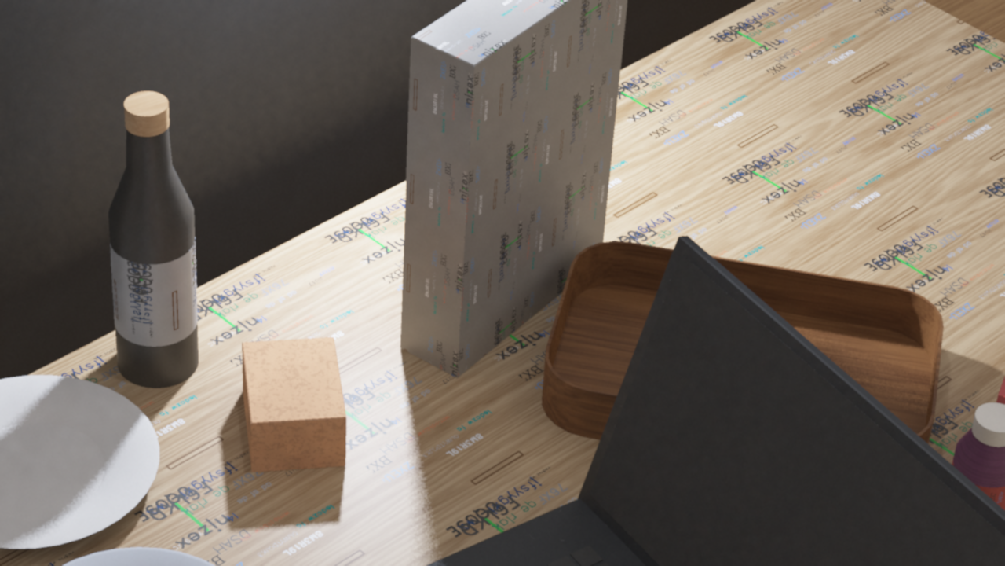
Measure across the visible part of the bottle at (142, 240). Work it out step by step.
Physical span ~ 5.9 cm
Endpoints: (110, 242), (194, 237)
Span in pixels = sqrt((194 - 110)**2 + (242 - 237)**2) = 84 px
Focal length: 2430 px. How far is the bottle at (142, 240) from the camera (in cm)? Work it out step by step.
Depth = focal length * physical span / span in pixels = 2430 * 5.9 / 84 = 170.7 cm
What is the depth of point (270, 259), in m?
1.91
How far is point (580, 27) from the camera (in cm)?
173.5
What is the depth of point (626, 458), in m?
1.65
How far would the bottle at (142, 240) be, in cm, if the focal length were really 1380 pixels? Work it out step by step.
Depth = focal length * physical span / span in pixels = 1380 * 5.9 / 84 = 96.9 cm
